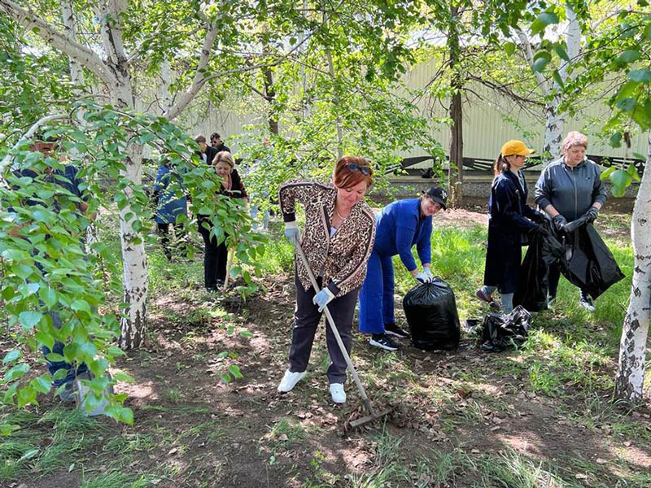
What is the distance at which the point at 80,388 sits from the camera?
2697mm

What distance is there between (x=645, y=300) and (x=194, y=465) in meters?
2.64

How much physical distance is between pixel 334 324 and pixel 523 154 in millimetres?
2245

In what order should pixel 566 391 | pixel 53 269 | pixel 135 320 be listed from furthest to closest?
1. pixel 135 320
2. pixel 566 391
3. pixel 53 269

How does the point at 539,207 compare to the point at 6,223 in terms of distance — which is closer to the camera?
the point at 6,223

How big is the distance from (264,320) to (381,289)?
4.24 ft

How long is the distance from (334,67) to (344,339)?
9.19 ft

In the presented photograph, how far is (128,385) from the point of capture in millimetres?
3273

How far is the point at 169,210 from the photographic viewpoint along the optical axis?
6.49m

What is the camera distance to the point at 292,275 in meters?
5.71

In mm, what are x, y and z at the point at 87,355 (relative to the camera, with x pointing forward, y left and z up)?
(1159, 575, -268)

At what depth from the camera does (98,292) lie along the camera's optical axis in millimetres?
1315

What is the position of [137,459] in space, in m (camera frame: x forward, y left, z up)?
(2.48, 0.97, -1.11)

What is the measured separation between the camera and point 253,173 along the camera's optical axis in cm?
508

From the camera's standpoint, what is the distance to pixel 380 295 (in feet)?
12.6

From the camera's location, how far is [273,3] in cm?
368

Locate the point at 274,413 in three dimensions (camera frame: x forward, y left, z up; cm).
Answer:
(296, 31, -105)

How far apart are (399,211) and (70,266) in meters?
2.67

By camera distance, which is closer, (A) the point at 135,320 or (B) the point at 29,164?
(B) the point at 29,164

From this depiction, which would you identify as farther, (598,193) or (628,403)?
(598,193)

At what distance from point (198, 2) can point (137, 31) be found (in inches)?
36.2

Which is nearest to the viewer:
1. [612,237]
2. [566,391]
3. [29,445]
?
[29,445]

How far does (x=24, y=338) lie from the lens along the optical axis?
1336 mm
